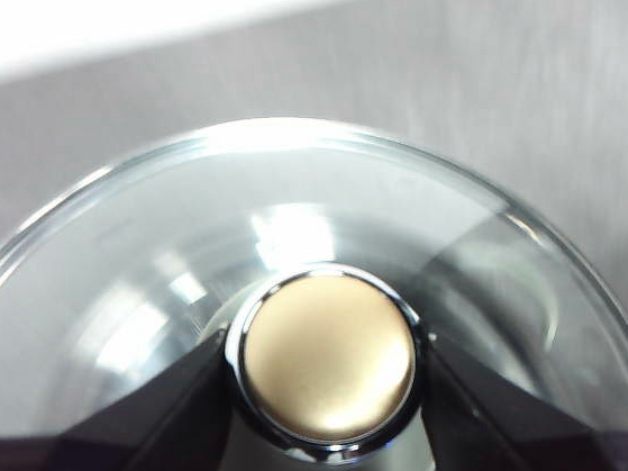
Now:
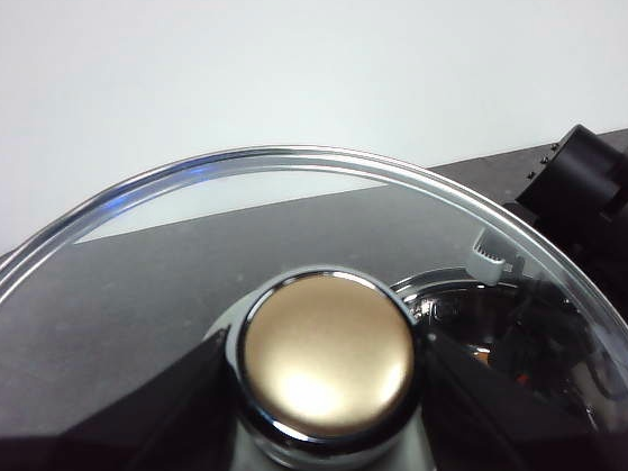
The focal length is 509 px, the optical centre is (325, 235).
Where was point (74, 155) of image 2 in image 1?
out of view
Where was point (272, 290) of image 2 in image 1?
moved
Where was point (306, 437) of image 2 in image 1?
moved
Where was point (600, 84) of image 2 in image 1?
out of view
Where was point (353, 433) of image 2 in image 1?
moved
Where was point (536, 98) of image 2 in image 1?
out of view
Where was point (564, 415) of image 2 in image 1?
on the gripper
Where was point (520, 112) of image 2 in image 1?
out of view
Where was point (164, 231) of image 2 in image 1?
out of view
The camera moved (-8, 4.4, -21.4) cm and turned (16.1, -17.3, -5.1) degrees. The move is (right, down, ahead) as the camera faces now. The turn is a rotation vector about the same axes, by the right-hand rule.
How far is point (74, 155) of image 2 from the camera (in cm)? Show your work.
Match in image 1: out of view, so can't triangulate
Depth ≈ 76.4 cm
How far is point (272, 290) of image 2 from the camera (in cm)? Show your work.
Match in image 1: it moved, so can't triangulate
Depth ≈ 11.0 cm
